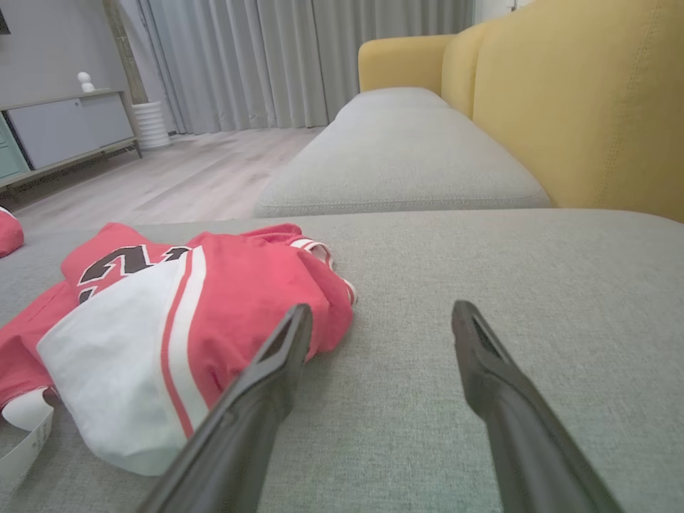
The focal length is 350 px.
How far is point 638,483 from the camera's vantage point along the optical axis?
0.448 ft

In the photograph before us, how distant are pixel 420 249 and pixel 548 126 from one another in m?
0.54

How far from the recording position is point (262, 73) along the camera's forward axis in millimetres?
3600

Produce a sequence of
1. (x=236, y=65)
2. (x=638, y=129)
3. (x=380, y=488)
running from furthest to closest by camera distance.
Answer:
(x=236, y=65), (x=638, y=129), (x=380, y=488)

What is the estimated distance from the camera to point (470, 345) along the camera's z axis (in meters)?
0.08

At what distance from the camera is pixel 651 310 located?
0.23 m

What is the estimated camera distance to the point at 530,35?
2.669ft

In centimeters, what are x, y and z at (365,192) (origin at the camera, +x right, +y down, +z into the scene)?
(4.2, -11.2, 62.9)

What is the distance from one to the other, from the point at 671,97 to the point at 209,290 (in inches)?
24.15

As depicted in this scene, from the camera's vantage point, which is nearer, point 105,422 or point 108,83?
point 105,422

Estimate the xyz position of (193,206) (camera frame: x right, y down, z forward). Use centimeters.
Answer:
(-70.9, -23.8, 178.2)

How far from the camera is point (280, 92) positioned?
3650 mm

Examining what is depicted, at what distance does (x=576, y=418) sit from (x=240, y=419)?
181 mm

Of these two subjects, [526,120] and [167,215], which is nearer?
[526,120]

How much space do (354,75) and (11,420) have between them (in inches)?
149.36

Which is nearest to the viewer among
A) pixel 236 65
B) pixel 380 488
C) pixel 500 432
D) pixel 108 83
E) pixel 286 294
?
pixel 500 432

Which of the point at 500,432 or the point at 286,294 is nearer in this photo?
the point at 500,432

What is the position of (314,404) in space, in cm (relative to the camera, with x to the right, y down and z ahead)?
(-1.6, 8.4, 19.4)

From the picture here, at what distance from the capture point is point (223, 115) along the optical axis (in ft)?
12.54

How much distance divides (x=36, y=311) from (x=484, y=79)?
1424 mm

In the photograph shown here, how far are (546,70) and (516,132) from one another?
18.6 cm

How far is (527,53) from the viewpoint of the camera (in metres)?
0.82

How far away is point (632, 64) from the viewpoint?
0.45 meters
